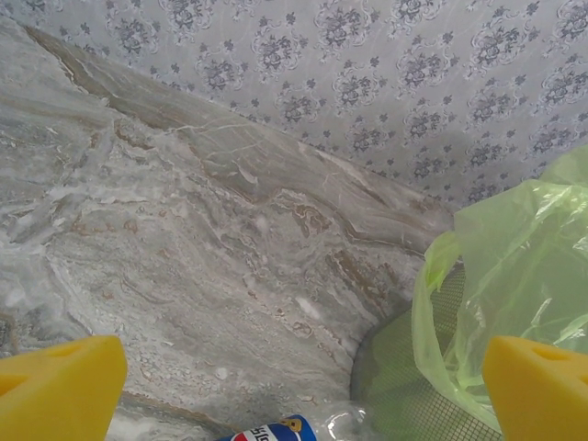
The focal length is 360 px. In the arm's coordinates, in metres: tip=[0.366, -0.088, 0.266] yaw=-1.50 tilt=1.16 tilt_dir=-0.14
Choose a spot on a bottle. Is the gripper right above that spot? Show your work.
Bottle: at (340, 422)
Going straight down, the gripper lands: below the image
Offset right in the image ≈ 0.155 m
Offset up in the image ≈ 0.029 m
Image right, in the arm's axes = (cos(yaw), sin(yaw)) = (cos(-1.50), sin(-1.50)) = (0.071, -0.997)
Image up, in the arm's axes = (-sin(yaw), cos(yaw)) = (0.997, 0.071)
Move = offset right · image right + offset up · image up = 0.155 · (0.071, -0.997) + 0.029 · (0.997, 0.071) = (0.040, -0.152) m
Target = tip + move = (0.366, -0.088) + (0.040, -0.152) = (0.406, -0.240) m
Length of the move = √(0.040² + (-0.152)²) = 0.157 m
Lined up (within 0.02 m)? 0.157 ≥ 0.02, so no
